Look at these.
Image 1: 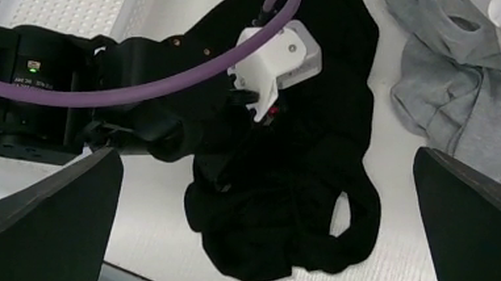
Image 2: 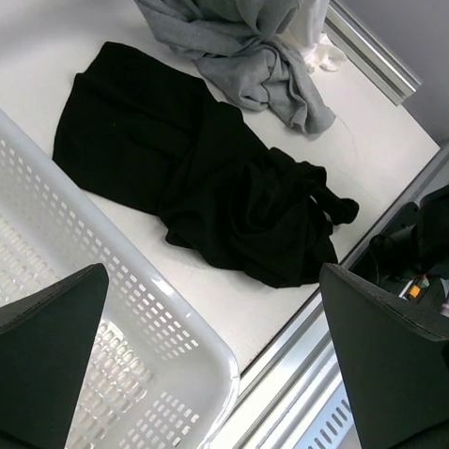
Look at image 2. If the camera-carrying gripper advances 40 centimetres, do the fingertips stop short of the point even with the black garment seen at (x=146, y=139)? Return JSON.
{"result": false}
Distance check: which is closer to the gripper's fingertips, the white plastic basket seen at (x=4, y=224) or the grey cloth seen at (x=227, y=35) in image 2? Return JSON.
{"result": "white plastic basket"}
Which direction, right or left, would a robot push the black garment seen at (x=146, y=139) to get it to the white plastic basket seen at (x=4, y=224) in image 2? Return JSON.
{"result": "left"}
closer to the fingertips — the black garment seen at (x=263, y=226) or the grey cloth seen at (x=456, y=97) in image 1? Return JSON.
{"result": "black garment"}
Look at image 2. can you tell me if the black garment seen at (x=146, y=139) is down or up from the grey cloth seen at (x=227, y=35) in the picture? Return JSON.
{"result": "down"}
